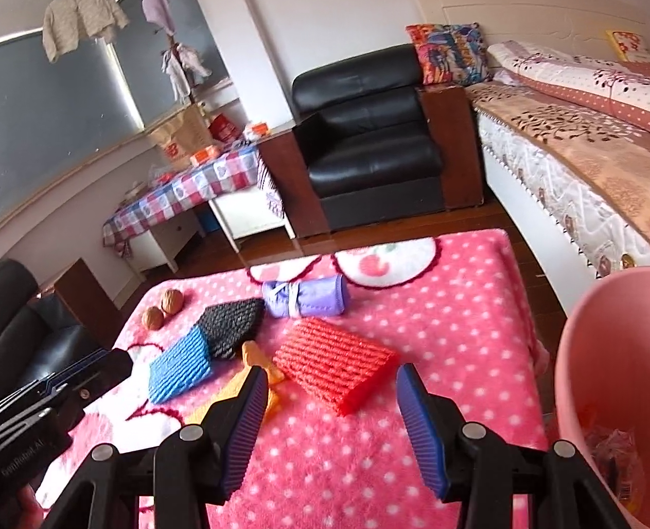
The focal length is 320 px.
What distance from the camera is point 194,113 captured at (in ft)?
5.69

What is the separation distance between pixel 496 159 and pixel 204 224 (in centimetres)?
195.1

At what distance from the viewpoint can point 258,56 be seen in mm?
1616

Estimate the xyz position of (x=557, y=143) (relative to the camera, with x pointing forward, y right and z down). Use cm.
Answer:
(48.9, 47.2, -26.2)

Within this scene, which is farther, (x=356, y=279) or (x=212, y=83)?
(x=212, y=83)

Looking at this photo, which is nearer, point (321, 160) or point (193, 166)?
point (321, 160)

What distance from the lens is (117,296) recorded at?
1808 millimetres

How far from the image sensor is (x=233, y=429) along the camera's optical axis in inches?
2.95

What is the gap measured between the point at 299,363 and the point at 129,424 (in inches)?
8.54

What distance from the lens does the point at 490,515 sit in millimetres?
42

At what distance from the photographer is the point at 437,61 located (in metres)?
1.28

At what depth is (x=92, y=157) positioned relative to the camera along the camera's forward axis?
1689mm

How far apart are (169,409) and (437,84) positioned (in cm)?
163.9

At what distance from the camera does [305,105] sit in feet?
5.48

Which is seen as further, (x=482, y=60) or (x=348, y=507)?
(x=482, y=60)

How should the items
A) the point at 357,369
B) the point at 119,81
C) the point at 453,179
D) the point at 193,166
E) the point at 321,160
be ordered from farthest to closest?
1. the point at 119,81
2. the point at 193,166
3. the point at 321,160
4. the point at 453,179
5. the point at 357,369

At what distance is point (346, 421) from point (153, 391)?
210mm

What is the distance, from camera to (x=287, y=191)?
55.95 inches

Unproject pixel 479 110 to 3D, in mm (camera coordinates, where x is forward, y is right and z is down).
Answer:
(990, 571, -593)

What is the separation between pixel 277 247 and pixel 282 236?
0.358 feet

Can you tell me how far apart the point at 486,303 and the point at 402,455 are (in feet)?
0.47

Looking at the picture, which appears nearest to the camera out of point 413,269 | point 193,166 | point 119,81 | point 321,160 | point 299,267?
point 413,269

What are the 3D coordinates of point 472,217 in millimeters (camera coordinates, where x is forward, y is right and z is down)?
(1245, 625, -210)
